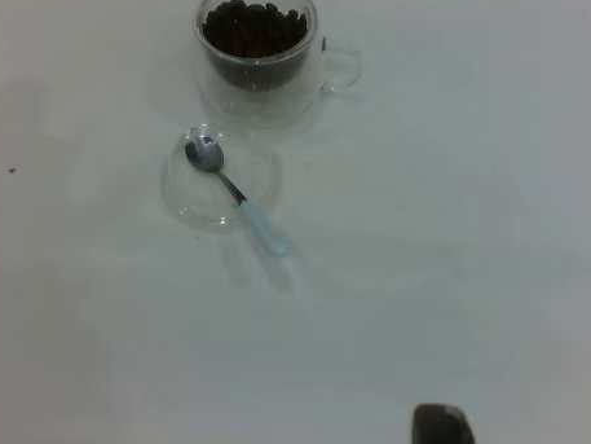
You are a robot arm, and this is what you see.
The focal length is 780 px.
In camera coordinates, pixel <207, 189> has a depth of 22 inches.
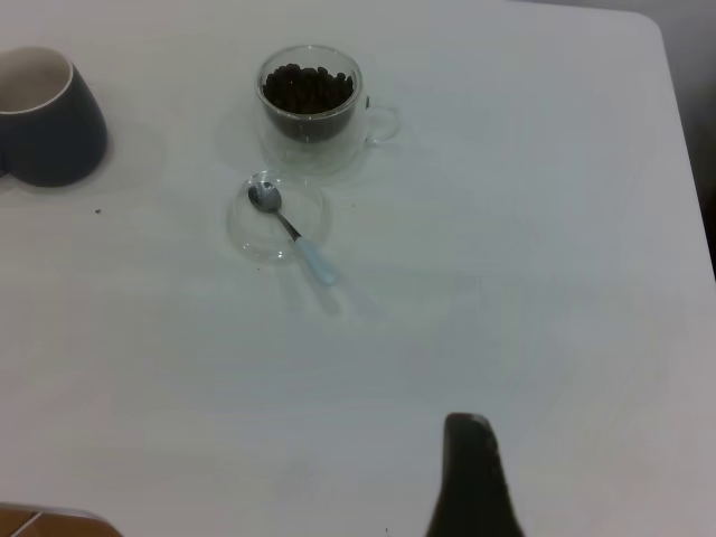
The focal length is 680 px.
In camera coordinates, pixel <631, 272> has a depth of 21 inches.
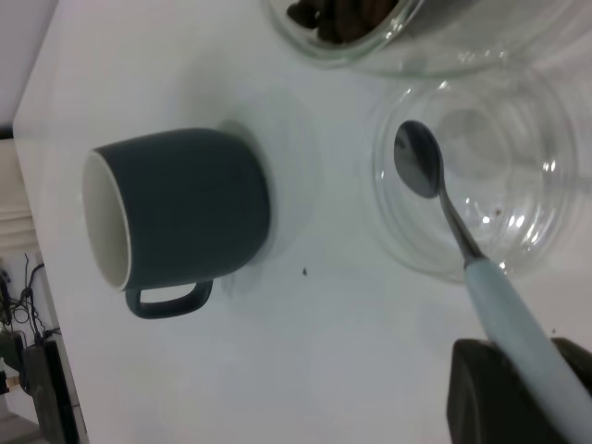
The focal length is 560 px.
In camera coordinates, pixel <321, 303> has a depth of 12 inches.
